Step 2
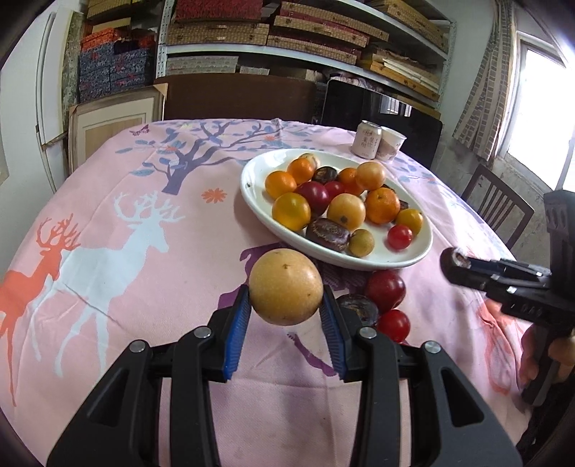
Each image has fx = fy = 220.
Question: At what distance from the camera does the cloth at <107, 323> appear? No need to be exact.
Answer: The range from the camera to the cloth at <107, 323> is 12 cm.

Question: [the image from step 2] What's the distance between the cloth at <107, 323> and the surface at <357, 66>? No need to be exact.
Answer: From the cloth at <107, 323> to the surface at <357, 66> it is 154 cm.

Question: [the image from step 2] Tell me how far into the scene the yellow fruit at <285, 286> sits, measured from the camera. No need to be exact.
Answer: The range from the camera to the yellow fruit at <285, 286> is 10 cm.

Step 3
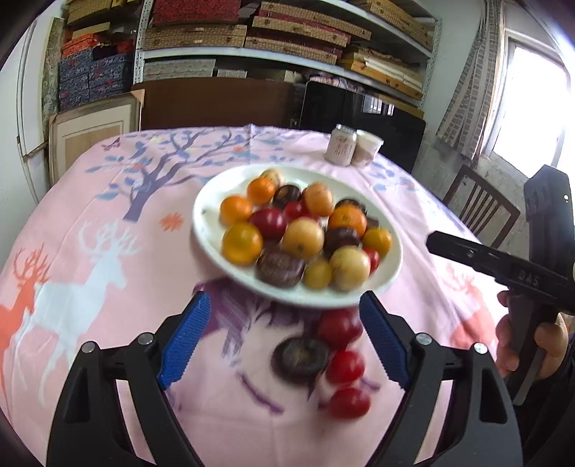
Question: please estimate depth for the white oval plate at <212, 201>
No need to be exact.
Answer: The white oval plate at <212, 201> is at a depth of 26 cm.

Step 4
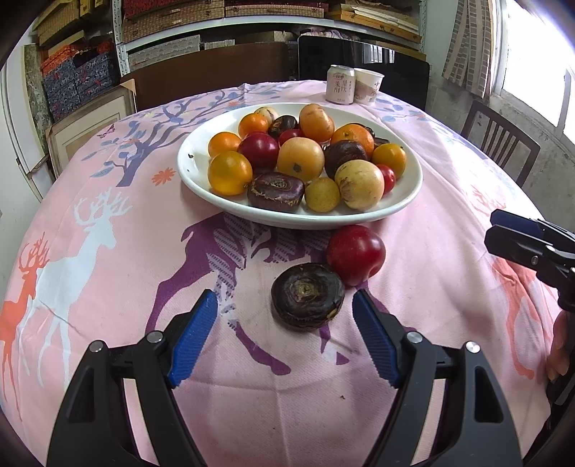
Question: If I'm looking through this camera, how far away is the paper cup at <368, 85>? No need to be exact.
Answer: Looking through the camera, the paper cup at <368, 85> is about 39 cm away.

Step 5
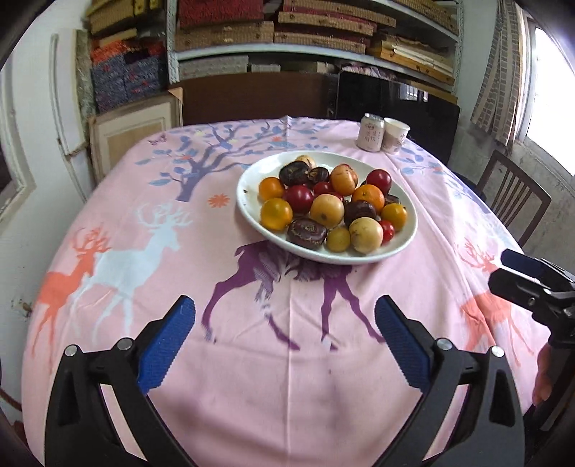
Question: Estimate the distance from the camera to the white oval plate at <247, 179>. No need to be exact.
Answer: Along the camera's viewing axis, the white oval plate at <247, 179> is 31 cm out.

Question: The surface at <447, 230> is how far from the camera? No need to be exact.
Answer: The surface at <447, 230> appears at a camera distance of 30 cm.

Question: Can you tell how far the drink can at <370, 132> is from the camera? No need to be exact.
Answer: The range from the camera to the drink can at <370, 132> is 47 cm.

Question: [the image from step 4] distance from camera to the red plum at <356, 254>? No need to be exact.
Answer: Relative to the camera, the red plum at <356, 254> sits at a depth of 13 cm.

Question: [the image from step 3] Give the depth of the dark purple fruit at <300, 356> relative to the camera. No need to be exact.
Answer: The distance between the lens and the dark purple fruit at <300, 356> is 15 cm.

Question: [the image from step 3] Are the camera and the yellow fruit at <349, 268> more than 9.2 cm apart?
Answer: Yes.

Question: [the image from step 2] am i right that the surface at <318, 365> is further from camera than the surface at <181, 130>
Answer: No.

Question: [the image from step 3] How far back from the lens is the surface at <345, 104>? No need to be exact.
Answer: Relative to the camera, the surface at <345, 104> sits at a depth of 107 cm.

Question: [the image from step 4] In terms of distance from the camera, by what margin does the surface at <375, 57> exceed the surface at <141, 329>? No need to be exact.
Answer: The depth of the surface at <375, 57> exceeds that of the surface at <141, 329> by 171 cm.

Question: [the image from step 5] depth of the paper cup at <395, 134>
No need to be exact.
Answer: The z-distance from the camera to the paper cup at <395, 134> is 47 cm.

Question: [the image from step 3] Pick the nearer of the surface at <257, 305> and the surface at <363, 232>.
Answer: Of the surface at <257, 305> and the surface at <363, 232>, the lower depth value goes to the surface at <257, 305>.

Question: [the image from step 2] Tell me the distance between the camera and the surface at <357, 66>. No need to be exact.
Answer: The estimated depth of the surface at <357, 66> from the camera is 101 cm.

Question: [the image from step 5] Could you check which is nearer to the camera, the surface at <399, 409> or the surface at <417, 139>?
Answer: Checking the surface at <399, 409> against the surface at <417, 139>, the one with less depth is the surface at <399, 409>.

